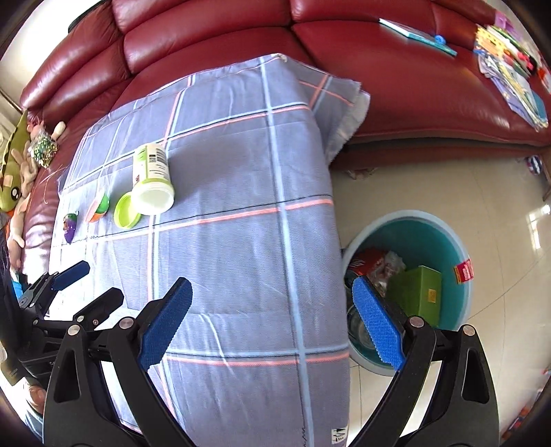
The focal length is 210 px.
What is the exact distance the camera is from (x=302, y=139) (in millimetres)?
252

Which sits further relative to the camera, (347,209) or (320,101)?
(347,209)

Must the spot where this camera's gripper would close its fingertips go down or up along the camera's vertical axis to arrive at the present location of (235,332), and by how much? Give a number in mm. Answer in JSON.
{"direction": "down", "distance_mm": 78}

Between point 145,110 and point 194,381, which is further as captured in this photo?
point 145,110

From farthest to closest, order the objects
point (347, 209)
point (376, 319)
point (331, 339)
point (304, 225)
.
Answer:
1. point (347, 209)
2. point (304, 225)
3. point (331, 339)
4. point (376, 319)

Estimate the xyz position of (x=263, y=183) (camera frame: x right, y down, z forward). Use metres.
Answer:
(-0.010, -0.045, 0.242)

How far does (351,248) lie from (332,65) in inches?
17.35

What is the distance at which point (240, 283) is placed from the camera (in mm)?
211

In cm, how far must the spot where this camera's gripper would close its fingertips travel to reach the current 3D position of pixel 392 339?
8.0

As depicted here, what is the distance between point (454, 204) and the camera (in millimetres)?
642

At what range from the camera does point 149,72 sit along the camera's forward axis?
54.2cm

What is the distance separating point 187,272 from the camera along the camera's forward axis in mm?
224

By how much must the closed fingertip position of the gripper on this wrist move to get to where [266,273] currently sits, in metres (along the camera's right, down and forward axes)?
(-0.007, 0.016, 0.081)

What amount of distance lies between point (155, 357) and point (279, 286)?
0.151 m

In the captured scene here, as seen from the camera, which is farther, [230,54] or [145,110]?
[230,54]

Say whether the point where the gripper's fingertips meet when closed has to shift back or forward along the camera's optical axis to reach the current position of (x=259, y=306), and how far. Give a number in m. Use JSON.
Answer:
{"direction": "forward", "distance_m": 0.071}

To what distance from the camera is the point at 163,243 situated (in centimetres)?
23.9

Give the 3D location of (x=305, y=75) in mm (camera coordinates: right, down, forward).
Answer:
(69, -308, 364)

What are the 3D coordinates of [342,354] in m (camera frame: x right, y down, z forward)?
(0.070, 0.132, 0.172)

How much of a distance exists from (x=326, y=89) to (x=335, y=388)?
488mm

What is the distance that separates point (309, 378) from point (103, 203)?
36.5cm

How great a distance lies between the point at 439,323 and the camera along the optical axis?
0.785 feet

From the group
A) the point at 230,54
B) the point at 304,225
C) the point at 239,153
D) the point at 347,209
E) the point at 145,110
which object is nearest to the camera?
the point at 304,225

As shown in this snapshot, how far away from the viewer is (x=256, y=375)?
0.177 metres

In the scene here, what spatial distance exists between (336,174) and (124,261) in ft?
2.371

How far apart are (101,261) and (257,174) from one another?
27.9 centimetres

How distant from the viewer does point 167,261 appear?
232 mm
